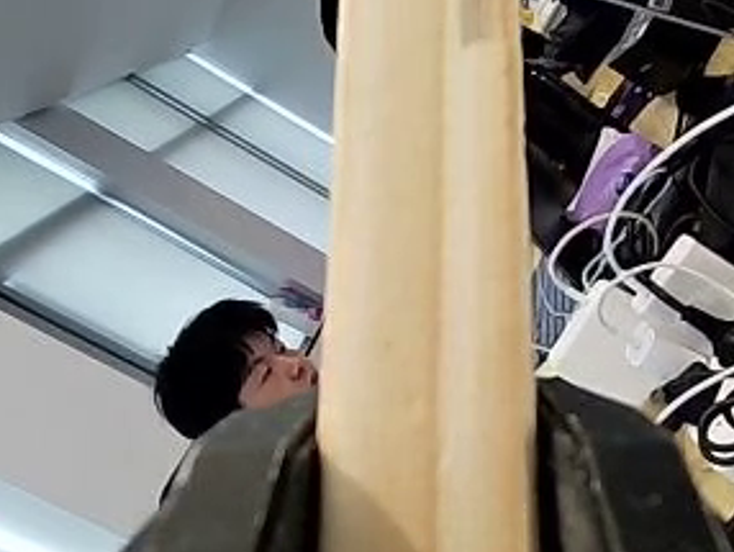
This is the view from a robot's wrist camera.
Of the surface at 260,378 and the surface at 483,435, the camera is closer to the surface at 483,435.
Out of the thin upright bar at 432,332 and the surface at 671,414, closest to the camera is the thin upright bar at 432,332.
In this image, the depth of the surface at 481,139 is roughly 88 millimetres.
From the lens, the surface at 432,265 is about 82 millimetres away.
